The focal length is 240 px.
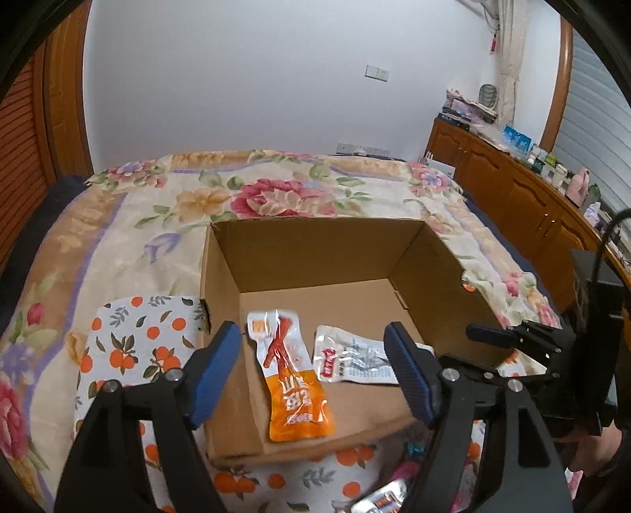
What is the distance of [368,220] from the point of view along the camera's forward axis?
1.024ft

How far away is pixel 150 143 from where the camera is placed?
117.2 cm

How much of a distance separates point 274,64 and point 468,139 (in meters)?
1.344

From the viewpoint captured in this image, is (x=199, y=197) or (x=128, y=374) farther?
(x=199, y=197)

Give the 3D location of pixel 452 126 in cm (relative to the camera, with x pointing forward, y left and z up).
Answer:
(136.3, -102.0, 100.1)

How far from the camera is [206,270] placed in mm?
206

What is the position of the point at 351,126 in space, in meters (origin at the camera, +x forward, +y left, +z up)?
(1.484, -0.261, 0.938)

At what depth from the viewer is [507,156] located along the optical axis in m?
0.983

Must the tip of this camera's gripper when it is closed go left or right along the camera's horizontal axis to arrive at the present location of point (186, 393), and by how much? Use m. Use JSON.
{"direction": "left", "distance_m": 0.044}

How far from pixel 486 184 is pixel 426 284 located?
1.367 meters

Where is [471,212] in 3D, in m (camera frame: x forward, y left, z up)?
(0.782, -0.614, 0.191)

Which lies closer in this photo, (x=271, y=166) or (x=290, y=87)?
(x=271, y=166)

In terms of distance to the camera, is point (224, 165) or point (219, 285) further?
point (224, 165)

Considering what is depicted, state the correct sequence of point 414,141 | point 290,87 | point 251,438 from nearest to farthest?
1. point 251,438
2. point 290,87
3. point 414,141

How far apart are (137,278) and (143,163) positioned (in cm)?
50.6

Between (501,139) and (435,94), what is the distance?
25.14 inches

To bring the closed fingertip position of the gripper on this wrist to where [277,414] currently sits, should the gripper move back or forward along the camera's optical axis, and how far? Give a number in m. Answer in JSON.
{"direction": "forward", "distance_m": 0.086}

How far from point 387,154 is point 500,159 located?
884 mm

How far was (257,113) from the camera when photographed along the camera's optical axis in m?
1.277

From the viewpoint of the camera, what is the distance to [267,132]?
1.387 meters

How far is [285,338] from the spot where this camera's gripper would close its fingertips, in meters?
0.167

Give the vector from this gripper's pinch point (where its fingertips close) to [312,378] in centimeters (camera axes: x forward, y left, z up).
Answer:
(12.1, 0.1, -9.6)

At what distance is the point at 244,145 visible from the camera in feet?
4.610

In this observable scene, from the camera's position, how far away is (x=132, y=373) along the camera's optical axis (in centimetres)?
21.7

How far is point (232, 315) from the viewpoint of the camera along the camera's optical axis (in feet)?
0.878

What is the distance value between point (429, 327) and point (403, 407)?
0.125m

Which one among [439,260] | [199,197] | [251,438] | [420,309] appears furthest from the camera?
[199,197]
